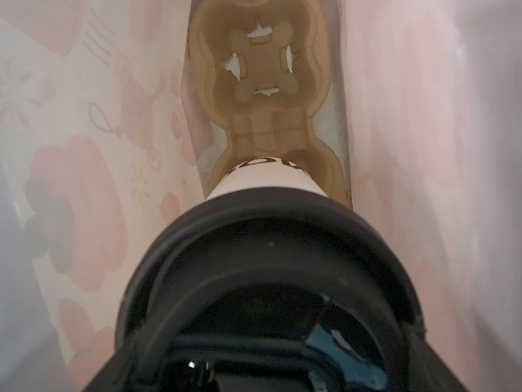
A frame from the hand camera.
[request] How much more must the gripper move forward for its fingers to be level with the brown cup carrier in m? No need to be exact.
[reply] About 0.23 metres
